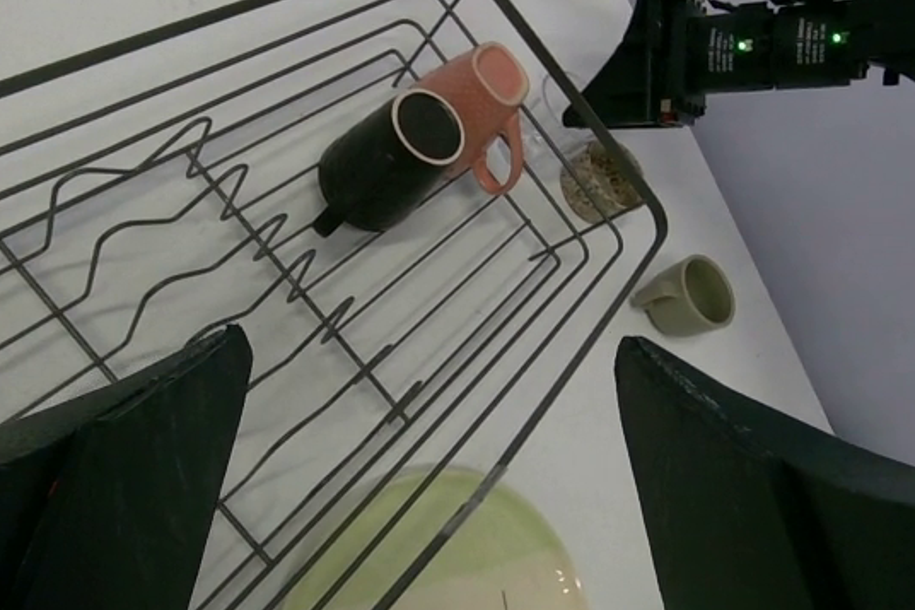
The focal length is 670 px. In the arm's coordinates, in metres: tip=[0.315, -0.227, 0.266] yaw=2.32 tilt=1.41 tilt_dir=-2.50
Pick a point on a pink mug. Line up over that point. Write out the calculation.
Pink mug: pixel (483, 84)
Spot straight below the gripper: (177, 499)
Gap right in the image ≈ 0.108 m
Gap up in the image ≈ 0.241 m
Image right, in the arm's axes = (cos(yaw), sin(yaw)) = (cos(2.32), sin(2.32)) = (-0.681, 0.732)
Image up, in the arm's axes = (-sin(yaw), cos(yaw)) = (-0.732, -0.681)
Move = gap right × image right + gap up × image up = 0.108 × (-0.681, 0.732) + 0.241 × (-0.732, -0.681) = (-0.250, -0.085) m
Target = tip + move = (0.315, -0.227) + (-0.250, -0.085) = (0.065, -0.312) m
Length of the move = √((-0.250)² + (-0.085)²) = 0.264 m
Lined up to begin with (within 0.02 m)? 0.264 ≥ 0.02, so no
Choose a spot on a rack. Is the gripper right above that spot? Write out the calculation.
Rack: pixel (115, 199)
Spot straight below the gripper: (177, 499)
Gap right in the image ≈ -0.066 m
Gap up in the image ≈ 0.153 m
Image right, in the arm's axes = (cos(yaw), sin(yaw)) = (cos(2.32), sin(2.32)) = (-0.681, 0.732)
Image up, in the arm's axes = (-sin(yaw), cos(yaw)) = (-0.732, -0.681)
Move = gap right × image right + gap up × image up = -0.066 × (-0.681, 0.732) + 0.153 × (-0.732, -0.681) = (-0.067, -0.153) m
Target = tip + move = (0.315, -0.227) + (-0.067, -0.153) = (0.248, -0.380) m
Length of the move = √((-0.067)² + (-0.153)²) = 0.167 m
Lined up (within 0.02 m)? 0.167 ≥ 0.02, so no
